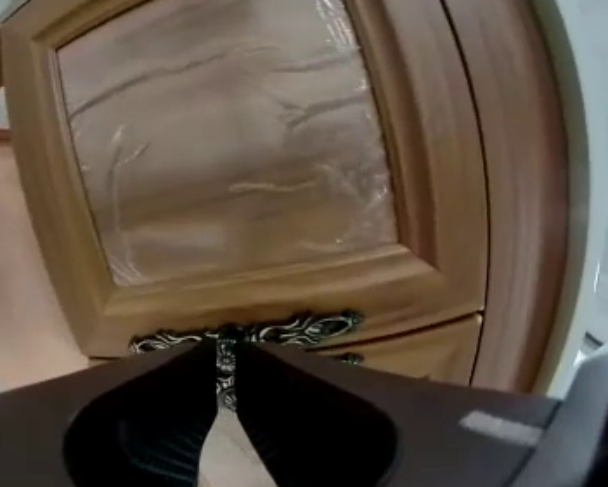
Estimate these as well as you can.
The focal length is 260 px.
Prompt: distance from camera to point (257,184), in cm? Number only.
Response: 13.5

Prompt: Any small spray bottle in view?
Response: No.

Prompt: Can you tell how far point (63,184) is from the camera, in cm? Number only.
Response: 11.5

